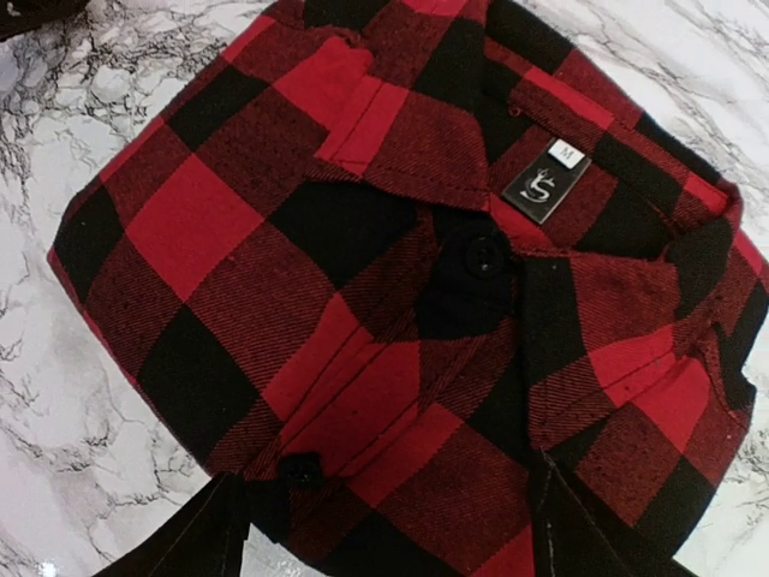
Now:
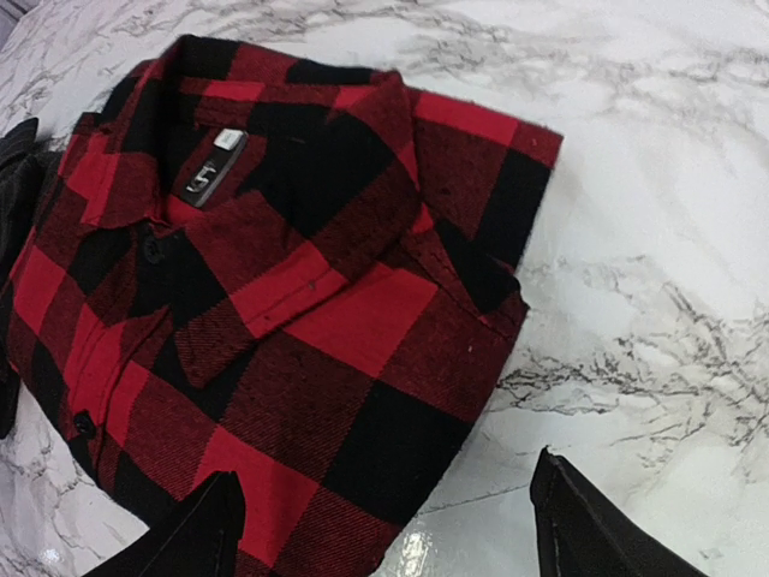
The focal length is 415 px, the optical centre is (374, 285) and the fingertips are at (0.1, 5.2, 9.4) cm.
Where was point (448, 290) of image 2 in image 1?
[715, 384]
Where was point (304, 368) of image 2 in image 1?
[646, 441]
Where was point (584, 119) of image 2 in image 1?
out of view
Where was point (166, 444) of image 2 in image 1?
[472, 512]
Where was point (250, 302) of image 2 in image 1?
[608, 367]
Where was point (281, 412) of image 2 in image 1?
[620, 482]
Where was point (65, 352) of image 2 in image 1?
[274, 356]
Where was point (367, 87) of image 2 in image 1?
[714, 190]
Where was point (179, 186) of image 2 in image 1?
[499, 181]
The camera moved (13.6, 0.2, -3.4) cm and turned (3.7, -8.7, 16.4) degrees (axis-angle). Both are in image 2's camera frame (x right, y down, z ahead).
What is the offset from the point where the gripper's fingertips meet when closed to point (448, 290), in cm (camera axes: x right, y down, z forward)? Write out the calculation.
In image 1: (715, 384)
Lens distortion: too large to triangulate
Depth: about 13.1 cm
Right of the camera = (x - centre x) * depth / focal length = (448 - 374) * 13.1 / 415 = 2.3 cm
Down from the camera = (y - centre y) * depth / focal length = (290 - 285) * 13.1 / 415 = 0.2 cm
From the fingertips = (right, down, depth) - fingertips = (2.3, 0.2, 13.1) - (0.1, 5.2, 9.4) = (2.2, -5.0, 3.7) cm
Would the fingertips close on that exact spot? no
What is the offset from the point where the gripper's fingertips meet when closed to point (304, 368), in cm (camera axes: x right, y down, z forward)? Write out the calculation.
In image 1: (646, 441)
Lens distortion: too large to triangulate
Depth: about 12.5 cm
Right of the camera = (x - centre x) * depth / focal length = (304 - 374) * 12.5 / 415 = -2.1 cm
Down from the camera = (y - centre y) * depth / focal length = (368 - 285) * 12.5 / 415 = 2.5 cm
From the fingertips = (right, down, depth) - fingertips = (-2.1, 2.5, 12.5) - (0.1, 5.2, 9.4) = (-2.2, -2.7, 3.1) cm
Would the fingertips close on that exact spot? no
